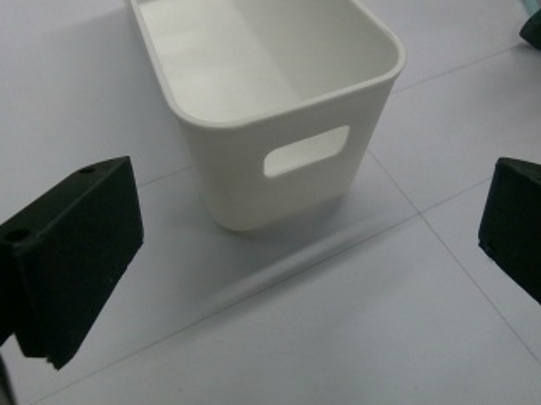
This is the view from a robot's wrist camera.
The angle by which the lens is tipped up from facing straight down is 32°.
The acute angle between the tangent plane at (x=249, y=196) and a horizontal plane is 87°.
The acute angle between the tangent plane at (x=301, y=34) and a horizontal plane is 89°.
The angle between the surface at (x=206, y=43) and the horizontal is 0°.
